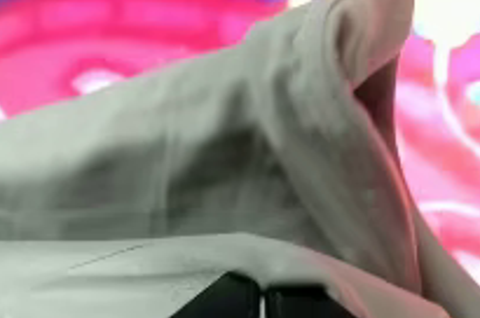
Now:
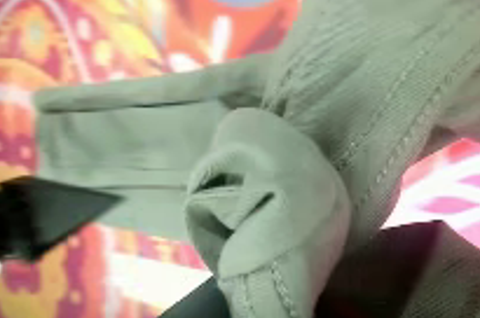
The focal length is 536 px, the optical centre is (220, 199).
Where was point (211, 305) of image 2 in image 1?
on the gripper
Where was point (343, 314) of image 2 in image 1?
on the gripper
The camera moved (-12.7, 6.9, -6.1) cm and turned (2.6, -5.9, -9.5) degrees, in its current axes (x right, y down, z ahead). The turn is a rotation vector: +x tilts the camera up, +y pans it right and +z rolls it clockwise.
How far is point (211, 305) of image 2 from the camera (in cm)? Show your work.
In image 1: it moves with the camera, so can't triangulate
Depth ≈ 12.4 cm
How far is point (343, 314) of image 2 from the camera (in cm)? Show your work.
In image 1: it moves with the camera, so can't triangulate
Depth ≈ 12.0 cm
